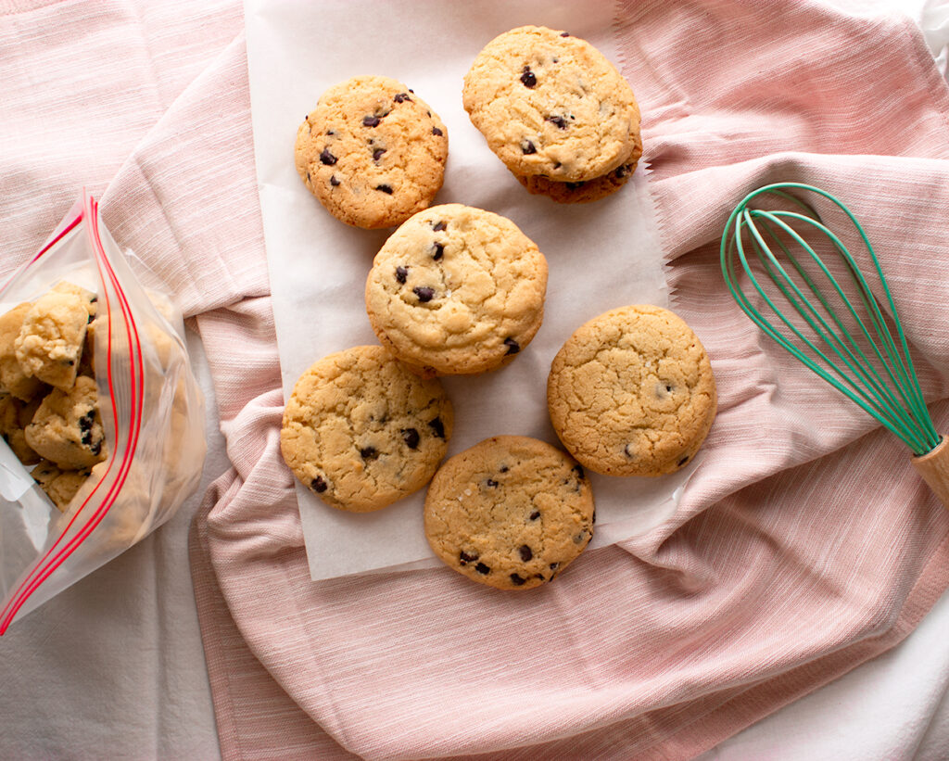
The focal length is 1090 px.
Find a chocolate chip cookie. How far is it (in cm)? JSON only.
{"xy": [457, 290], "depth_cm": 42.5}
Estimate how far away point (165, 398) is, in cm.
43.3
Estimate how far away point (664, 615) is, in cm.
47.4
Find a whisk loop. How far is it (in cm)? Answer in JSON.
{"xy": [826, 308], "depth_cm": 46.7}
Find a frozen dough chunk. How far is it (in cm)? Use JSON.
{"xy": [53, 337], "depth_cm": 40.5}
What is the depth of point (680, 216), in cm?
47.0
